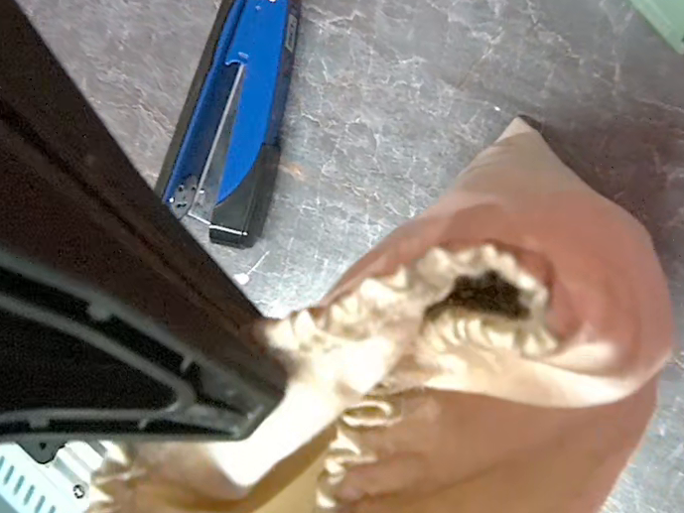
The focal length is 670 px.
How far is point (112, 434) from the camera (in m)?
0.102
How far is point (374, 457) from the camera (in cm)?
12.2
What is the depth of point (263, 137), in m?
0.401
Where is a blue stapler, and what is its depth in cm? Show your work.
Position in the image: (223, 150)
Opposite edges: (188, 92), (281, 120)
Size in pixels = √((281 - 188)² + (120 - 92)²) = 97 px
Real size ≈ 5.6 cm
Distance from the camera = focal length · real size / size in pixels = 670 · 5.6 / 97 = 38.7 cm
